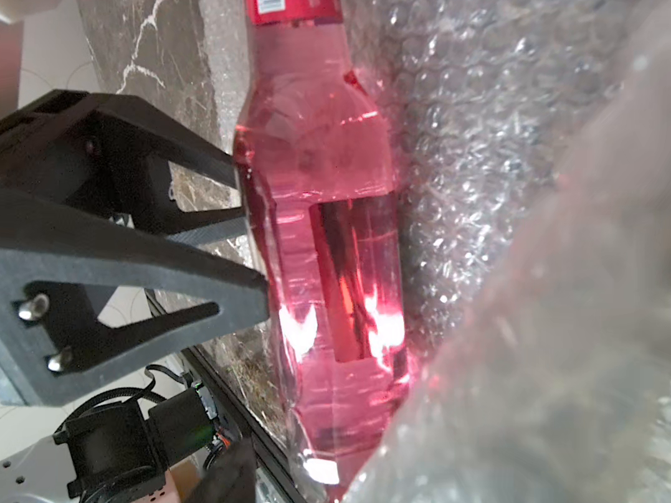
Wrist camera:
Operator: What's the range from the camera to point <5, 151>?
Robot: about 13.7 cm
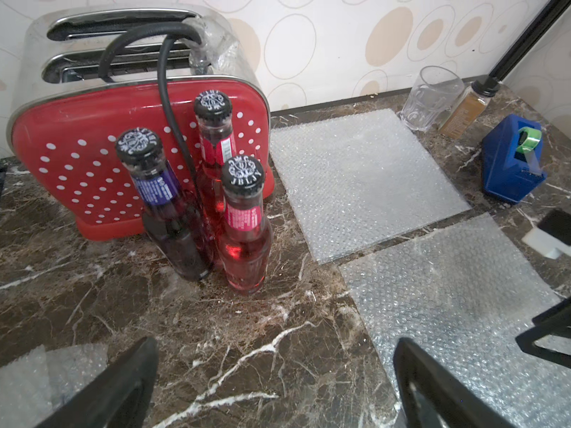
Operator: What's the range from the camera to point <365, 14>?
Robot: about 44.5 cm
